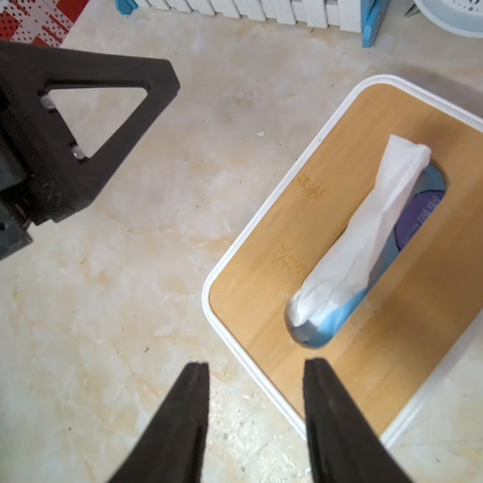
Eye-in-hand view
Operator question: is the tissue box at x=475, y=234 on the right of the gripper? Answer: Yes.
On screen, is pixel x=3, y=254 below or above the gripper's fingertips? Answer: Above.
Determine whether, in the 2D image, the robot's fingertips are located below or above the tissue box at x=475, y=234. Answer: Below.
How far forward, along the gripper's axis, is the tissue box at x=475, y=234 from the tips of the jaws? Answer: 74 mm.
